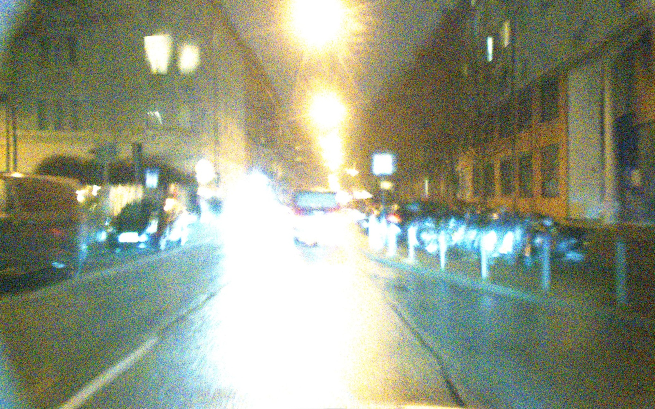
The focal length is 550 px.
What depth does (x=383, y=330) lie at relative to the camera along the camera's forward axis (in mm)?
6652

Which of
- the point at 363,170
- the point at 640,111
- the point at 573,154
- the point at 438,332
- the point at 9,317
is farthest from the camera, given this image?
the point at 573,154

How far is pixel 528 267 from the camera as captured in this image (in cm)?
1178

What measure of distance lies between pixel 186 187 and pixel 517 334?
99.3 feet

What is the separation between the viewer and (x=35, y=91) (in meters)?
33.3

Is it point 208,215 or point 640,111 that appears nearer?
point 640,111

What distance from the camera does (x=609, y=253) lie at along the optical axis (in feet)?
44.5

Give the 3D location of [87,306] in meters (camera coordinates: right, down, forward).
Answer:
(-3.54, 1.46, 7.96)

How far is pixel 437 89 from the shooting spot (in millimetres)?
27727

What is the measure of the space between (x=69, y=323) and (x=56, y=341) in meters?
0.90

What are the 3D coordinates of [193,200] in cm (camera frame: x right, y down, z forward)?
(-880, -5, 3484)

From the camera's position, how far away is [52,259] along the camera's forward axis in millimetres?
9697

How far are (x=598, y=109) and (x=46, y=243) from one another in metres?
24.6

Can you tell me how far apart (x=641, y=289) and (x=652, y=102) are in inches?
512

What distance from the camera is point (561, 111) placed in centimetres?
2675

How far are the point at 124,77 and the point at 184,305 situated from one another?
1130 inches

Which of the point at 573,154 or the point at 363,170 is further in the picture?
the point at 573,154

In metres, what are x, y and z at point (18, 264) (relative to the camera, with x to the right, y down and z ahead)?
(-5.03, 0.96, 8.80)

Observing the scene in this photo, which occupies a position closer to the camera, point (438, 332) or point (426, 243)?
point (438, 332)

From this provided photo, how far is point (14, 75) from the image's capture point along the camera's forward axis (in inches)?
1310

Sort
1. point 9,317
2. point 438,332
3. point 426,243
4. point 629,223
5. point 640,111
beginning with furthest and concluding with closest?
point 629,223
point 640,111
point 426,243
point 9,317
point 438,332

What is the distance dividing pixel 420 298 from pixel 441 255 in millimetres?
5985

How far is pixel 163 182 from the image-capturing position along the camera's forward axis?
31.1m
